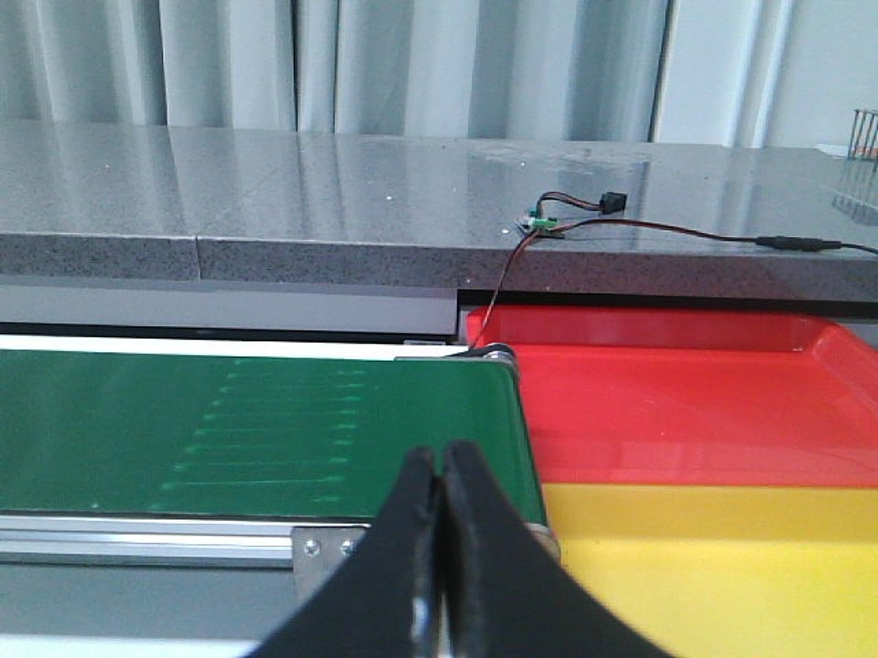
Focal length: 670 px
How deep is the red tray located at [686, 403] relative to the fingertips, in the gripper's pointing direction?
0.364 meters.
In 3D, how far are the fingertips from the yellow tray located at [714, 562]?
0.304 meters.
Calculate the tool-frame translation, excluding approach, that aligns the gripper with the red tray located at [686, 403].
Right 0.186 meters, down 0.175 meters.
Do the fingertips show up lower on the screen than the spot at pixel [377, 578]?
No.
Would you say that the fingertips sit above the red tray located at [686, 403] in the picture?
No.
